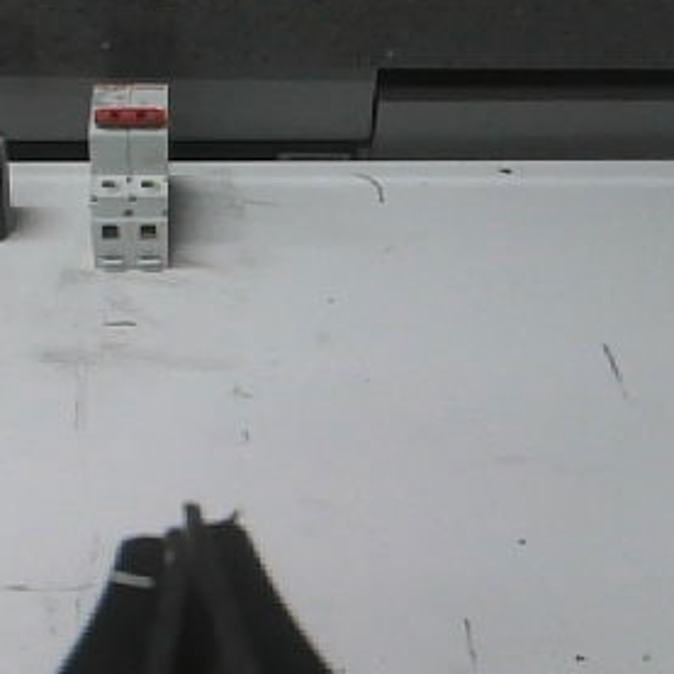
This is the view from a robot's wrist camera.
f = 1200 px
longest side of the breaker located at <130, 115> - 8 centimeters
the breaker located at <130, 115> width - 3 centimeters
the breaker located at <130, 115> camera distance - 52 centimeters
